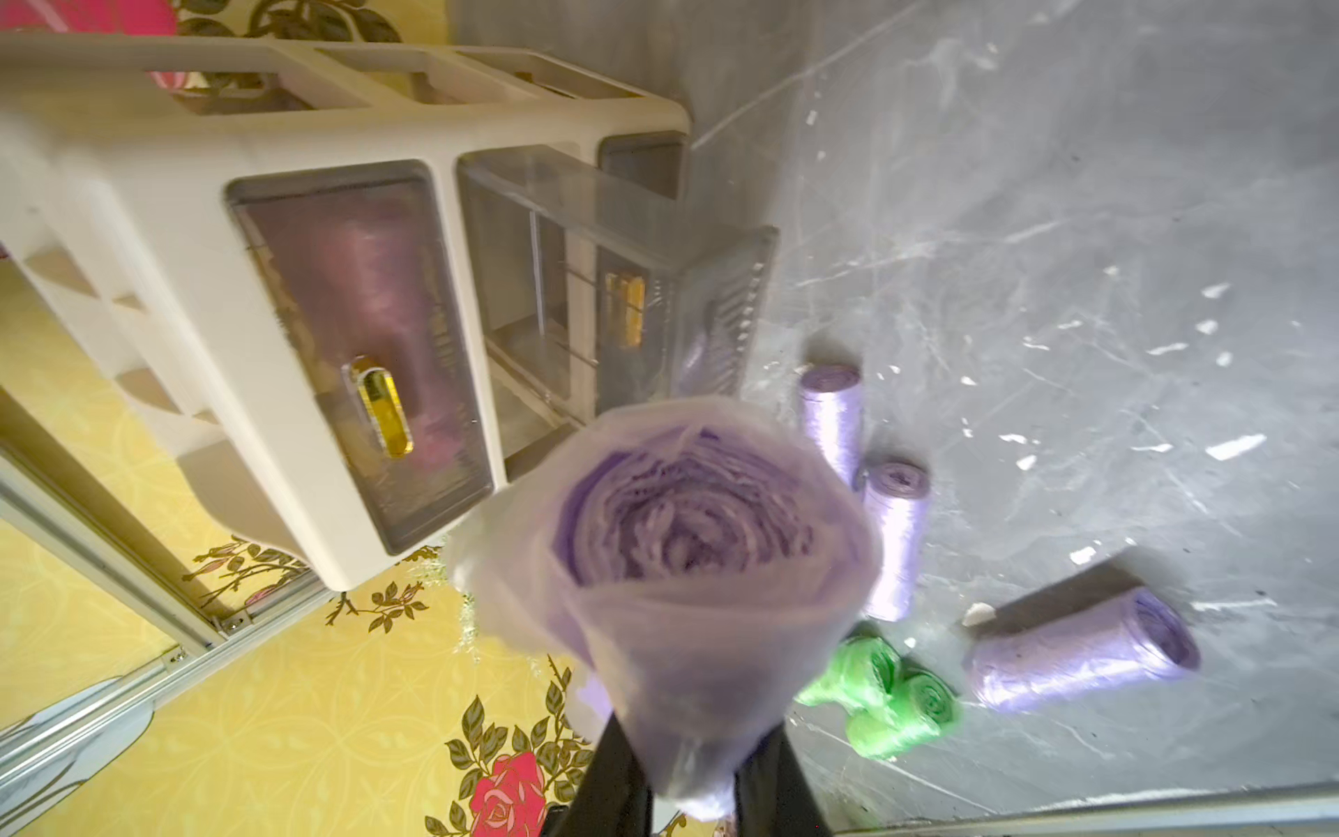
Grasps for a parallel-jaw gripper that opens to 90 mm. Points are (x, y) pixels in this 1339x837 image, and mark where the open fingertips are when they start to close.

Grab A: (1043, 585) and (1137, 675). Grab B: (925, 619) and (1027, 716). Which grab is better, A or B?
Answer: A

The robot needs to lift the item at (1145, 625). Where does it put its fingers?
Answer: [[1025, 573], [1151, 691]]

